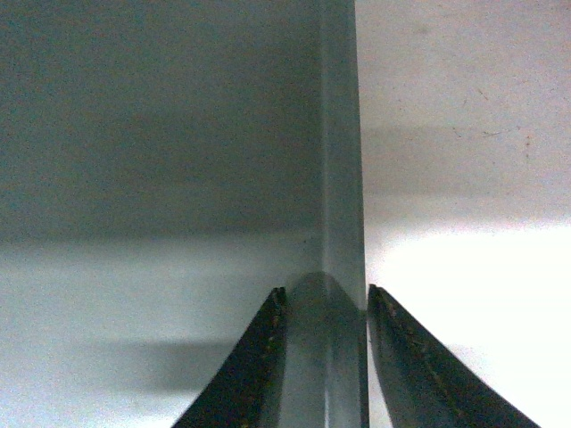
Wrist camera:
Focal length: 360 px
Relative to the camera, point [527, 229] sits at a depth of 4 inches.
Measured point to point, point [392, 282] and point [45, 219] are 4 inches apart.
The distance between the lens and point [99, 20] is 5 inches.
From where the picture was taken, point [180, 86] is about 5 inches away.
